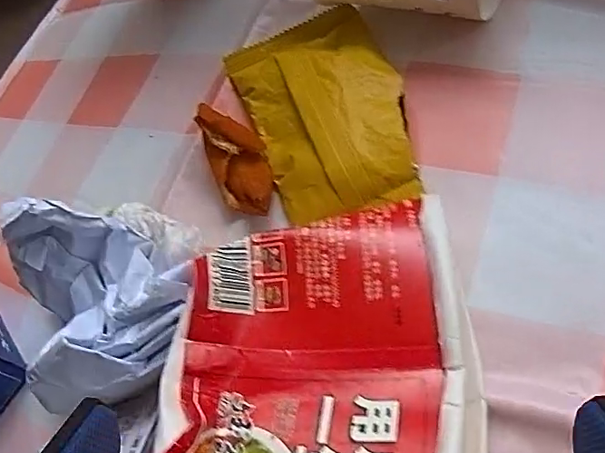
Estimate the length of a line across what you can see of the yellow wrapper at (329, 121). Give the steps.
Real size ≈ 7.1 cm
Opposite edges: (263, 150), (402, 90)
Apparent size = √((402 - 263)² + (150 - 90)²) = 151 px
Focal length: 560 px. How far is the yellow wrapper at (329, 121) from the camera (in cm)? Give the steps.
Distance from the camera = focal length · real size / apparent size = 560 · 7.1 / 151 = 26.3 cm
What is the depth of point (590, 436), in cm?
10.0
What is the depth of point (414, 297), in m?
0.17
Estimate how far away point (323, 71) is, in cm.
25.6
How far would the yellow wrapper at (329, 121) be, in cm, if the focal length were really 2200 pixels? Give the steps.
Distance from the camera = focal length · real size / apparent size = 2200 · 7.1 / 151 = 103.4 cm
